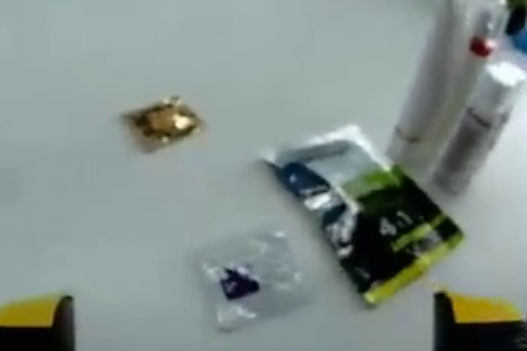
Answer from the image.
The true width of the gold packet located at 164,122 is 6.3 centimetres.
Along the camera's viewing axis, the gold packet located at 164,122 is 33.2 centimetres out.
